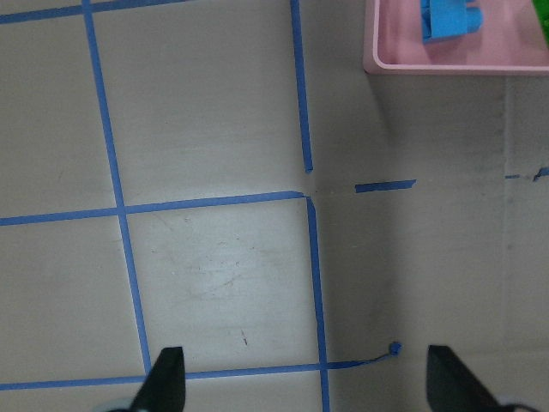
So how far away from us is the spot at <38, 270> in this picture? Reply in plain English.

Roughly 52.7 centimeters.

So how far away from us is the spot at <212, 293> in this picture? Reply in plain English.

Roughly 52.7 centimeters.

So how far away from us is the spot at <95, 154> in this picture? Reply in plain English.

Roughly 49.5 centimeters.

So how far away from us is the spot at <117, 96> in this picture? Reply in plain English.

Roughly 48.1 centimeters.

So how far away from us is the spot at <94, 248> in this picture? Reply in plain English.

Roughly 51.9 centimeters.

